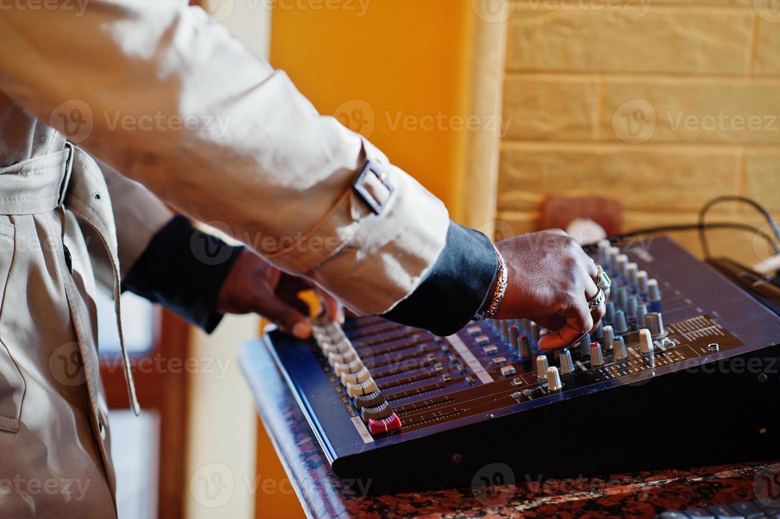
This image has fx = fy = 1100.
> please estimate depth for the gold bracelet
3.2 ft
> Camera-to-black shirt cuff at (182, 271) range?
4.2 ft
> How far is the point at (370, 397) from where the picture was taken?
3.3 ft
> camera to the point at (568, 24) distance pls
4.8 ft
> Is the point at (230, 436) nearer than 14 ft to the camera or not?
yes
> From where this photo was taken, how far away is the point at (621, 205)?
5.0 ft
